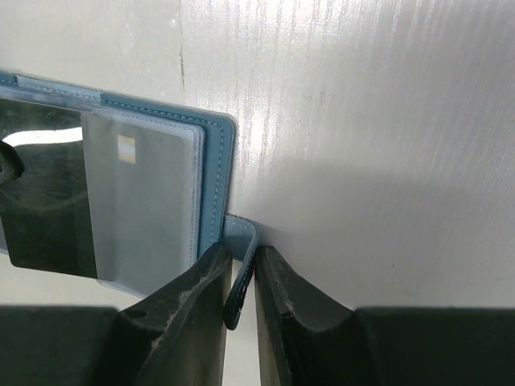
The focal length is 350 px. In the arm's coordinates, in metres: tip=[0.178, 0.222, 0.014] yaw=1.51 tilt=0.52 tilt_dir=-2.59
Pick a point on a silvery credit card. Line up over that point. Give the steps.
Silvery credit card: at (140, 203)
Spot straight below the gripper: (243, 250)
Error right in the image ≈ -0.045 m
Error up in the image ≈ 0.018 m
Image right, in the arm's axes = (cos(yaw), sin(yaw)) = (cos(1.51), sin(1.51)) = (0.061, 0.998)
Image up, in the arm's axes = (-sin(yaw), cos(yaw)) = (-0.998, 0.061)
Move = error right × image right + error up × image up = -0.045 × (0.061, 0.998) + 0.018 × (-0.998, 0.061) = (-0.021, -0.044) m
Target = tip + move = (0.178, 0.222) + (-0.021, -0.044) = (0.157, 0.178) m
Length of the move = √((-0.021)² + (-0.044)²) = 0.049 m
Lined up already (within 0.02 m)? 0.049 ≥ 0.02, so no
